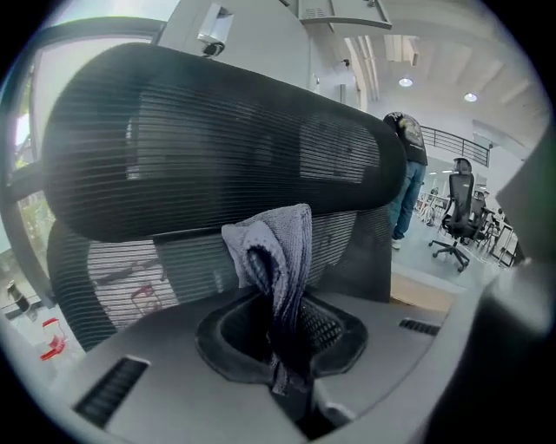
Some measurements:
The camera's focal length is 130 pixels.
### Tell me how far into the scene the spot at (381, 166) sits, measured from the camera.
The spot at (381, 166) sits about 17.0 cm away.

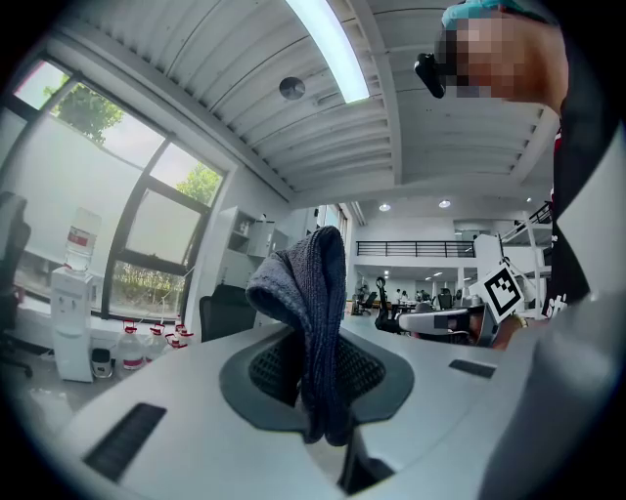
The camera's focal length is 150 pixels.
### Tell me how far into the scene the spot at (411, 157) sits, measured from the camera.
The spot at (411, 157) sits about 158.3 cm away.

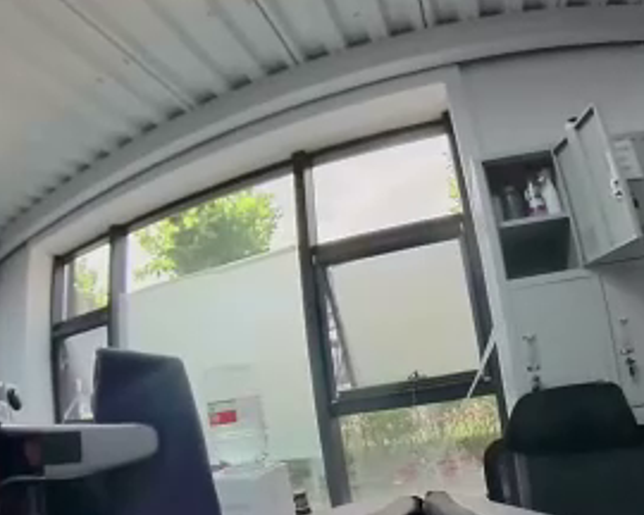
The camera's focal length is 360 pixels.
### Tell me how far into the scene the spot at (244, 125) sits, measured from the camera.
The spot at (244, 125) sits about 226.9 cm away.

